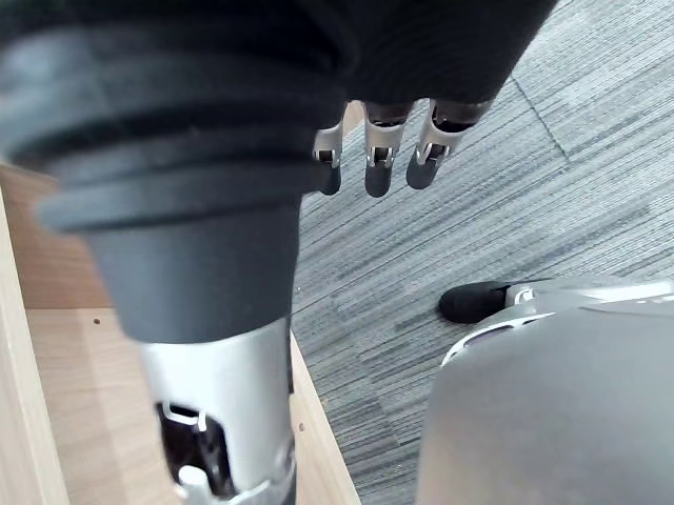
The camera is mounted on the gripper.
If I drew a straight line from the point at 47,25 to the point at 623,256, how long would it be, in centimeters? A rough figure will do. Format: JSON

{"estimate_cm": 69}

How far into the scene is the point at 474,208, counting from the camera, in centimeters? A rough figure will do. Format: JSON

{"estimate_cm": 59}

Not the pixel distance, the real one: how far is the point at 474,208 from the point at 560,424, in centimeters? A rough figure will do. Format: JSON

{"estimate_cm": 56}

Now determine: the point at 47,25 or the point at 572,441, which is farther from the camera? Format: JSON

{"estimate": "point at 572,441"}

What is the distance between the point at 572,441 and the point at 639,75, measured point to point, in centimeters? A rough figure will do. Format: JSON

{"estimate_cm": 72}

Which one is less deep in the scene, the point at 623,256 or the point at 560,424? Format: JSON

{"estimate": "point at 560,424"}

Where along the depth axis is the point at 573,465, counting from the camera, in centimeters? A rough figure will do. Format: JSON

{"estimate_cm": 8}

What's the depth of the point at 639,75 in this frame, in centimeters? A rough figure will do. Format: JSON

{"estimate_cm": 51}

